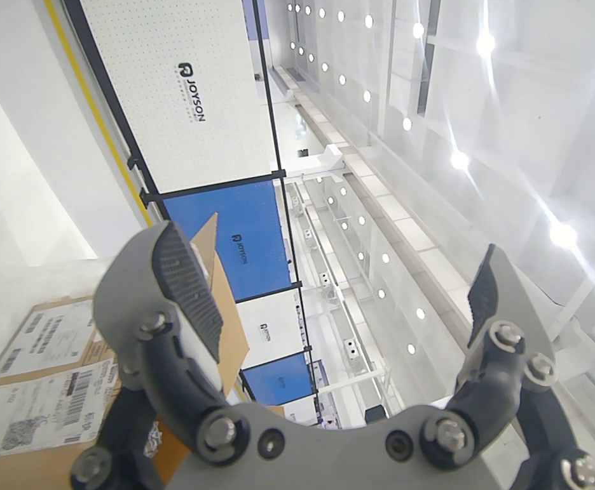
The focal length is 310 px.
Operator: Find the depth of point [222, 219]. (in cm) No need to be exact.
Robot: 293
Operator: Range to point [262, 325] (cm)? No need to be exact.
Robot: 409
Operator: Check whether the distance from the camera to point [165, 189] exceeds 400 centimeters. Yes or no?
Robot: no
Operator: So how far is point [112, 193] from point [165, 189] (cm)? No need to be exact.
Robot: 53
